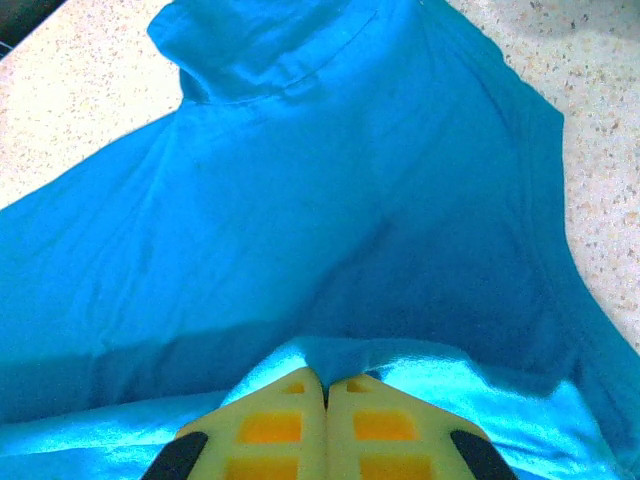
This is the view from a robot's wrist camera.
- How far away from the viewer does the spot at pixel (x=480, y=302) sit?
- 0.23 metres
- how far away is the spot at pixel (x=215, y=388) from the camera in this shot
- 0.31 metres
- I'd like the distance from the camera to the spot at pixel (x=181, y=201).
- 0.34 metres
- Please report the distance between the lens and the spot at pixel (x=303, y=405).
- 0.07 metres
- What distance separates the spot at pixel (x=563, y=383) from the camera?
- 0.20 metres
